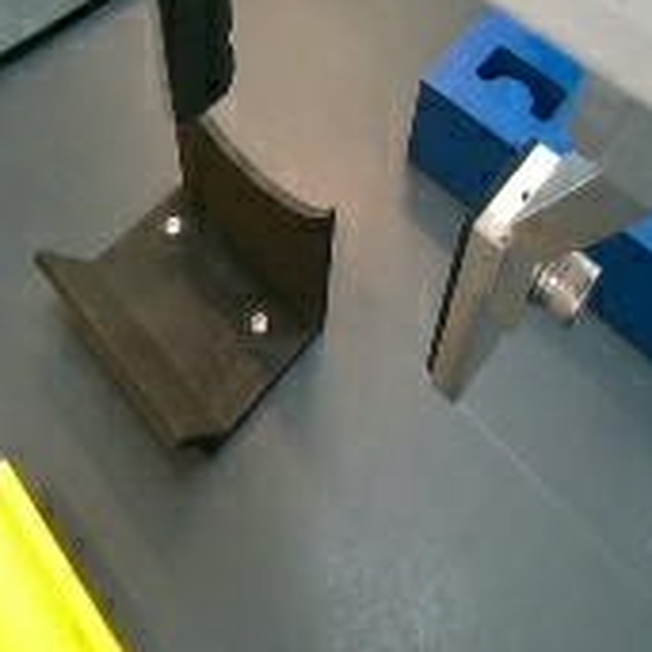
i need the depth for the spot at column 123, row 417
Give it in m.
I'd say 0.310m.
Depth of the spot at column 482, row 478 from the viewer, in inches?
Looks like 12.2in.
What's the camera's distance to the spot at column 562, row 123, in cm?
About 35.6cm.
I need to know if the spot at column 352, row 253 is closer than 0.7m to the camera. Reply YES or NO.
YES
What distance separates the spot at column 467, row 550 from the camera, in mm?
Maybe 293mm.
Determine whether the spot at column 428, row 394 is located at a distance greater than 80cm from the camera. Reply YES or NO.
NO
